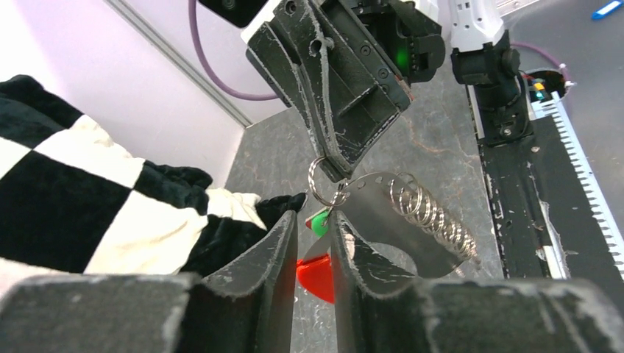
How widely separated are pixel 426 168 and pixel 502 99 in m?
0.169

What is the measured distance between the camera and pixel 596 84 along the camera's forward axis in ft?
1.613

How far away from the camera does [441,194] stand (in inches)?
21.36

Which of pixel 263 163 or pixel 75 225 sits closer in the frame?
pixel 75 225

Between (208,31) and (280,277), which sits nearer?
(280,277)

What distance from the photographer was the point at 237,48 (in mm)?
923

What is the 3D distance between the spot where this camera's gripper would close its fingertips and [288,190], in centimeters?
64.0

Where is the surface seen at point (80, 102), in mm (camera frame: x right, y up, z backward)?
(-546, 173, -727)

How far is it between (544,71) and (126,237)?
2.522 feet

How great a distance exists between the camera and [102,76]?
780mm

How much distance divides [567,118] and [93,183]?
2.499ft

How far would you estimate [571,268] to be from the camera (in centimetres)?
38.3

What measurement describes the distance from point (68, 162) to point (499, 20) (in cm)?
70.0

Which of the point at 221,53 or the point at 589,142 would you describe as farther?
the point at 221,53

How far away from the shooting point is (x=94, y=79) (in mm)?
761

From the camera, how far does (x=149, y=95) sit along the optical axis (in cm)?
87.5

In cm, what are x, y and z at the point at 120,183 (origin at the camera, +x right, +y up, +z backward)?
(-33.9, -1.0, -54.4)

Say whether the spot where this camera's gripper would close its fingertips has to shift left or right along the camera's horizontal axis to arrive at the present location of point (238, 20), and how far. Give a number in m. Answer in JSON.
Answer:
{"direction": "left", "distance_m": 0.053}

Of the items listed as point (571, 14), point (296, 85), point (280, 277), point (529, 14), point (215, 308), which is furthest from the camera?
point (529, 14)

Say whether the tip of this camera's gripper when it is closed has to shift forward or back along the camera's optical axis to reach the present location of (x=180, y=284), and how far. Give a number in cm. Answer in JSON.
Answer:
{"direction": "back", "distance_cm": 11.6}

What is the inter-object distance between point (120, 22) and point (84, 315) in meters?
1.054

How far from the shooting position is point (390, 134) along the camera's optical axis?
0.692m

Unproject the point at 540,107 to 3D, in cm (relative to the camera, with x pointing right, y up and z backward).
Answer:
(37.3, 11.8, -52.5)

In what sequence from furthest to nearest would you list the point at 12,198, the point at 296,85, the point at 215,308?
the point at 12,198 → the point at 296,85 → the point at 215,308

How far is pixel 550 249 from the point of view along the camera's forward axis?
0.407 m

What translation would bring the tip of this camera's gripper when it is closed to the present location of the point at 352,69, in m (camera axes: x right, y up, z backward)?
(0.024, 0.086, -0.048)

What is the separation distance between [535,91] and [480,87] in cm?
10.4
